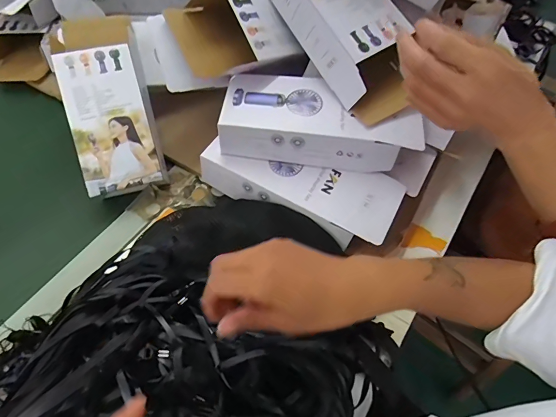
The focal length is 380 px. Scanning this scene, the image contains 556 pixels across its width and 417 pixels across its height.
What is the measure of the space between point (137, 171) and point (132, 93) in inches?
4.20

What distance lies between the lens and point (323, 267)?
28.8 centimetres

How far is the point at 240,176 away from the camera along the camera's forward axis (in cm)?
48.0

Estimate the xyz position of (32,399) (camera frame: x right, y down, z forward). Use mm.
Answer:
(-208, 162, 311)

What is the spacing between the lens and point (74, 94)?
1.583ft

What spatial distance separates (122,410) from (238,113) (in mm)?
343

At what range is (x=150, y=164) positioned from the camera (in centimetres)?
49.3

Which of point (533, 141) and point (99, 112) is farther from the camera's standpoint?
point (99, 112)

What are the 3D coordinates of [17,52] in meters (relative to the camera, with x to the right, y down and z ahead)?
(-0.457, -0.272, 0.643)

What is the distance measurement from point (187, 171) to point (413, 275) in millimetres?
371

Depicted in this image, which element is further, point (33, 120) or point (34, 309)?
point (33, 120)

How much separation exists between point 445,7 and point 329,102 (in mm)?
247

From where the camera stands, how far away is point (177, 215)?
1.546 ft

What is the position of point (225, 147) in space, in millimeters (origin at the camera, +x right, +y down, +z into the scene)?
(-67, -78, 475)

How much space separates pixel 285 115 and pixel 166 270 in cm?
23.2

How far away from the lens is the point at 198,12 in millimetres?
478

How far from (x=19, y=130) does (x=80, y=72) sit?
0.680 ft

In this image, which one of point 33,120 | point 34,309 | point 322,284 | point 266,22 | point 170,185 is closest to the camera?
point 322,284

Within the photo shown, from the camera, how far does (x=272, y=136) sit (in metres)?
0.458

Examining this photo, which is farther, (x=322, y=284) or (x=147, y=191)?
(x=147, y=191)

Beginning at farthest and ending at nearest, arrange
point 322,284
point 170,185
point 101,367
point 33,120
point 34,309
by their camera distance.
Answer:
point 33,120 > point 170,185 > point 34,309 > point 101,367 > point 322,284

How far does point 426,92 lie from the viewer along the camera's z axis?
0.330m

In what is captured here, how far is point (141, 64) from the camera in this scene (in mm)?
556
